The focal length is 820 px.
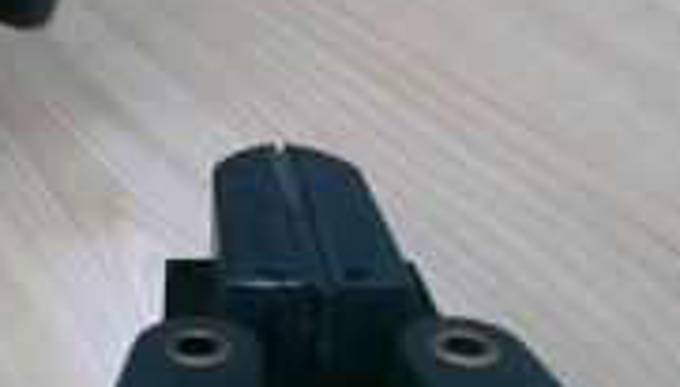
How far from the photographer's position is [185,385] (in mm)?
64

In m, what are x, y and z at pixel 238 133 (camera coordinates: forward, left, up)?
(0.298, 0.038, 0.022)

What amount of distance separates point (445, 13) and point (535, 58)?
0.141 feet

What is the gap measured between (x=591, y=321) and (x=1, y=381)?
0.561 ft

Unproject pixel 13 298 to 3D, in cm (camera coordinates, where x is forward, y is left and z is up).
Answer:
(25.0, 10.5, -3.4)

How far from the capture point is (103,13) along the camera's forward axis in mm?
349

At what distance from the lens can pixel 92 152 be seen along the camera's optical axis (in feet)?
0.96

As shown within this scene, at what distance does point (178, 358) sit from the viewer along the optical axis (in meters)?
0.07

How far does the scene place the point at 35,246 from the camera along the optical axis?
10.41 inches

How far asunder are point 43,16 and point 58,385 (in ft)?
0.39

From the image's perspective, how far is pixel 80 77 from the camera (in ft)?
1.05

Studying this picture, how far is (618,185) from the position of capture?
0.28m

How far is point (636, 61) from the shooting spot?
1.045 feet

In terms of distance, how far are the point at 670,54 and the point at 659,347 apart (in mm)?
128

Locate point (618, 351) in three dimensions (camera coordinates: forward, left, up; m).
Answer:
(0.240, -0.074, -0.043)

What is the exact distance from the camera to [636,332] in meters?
0.24

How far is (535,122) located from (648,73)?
49 mm

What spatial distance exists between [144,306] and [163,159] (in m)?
0.06
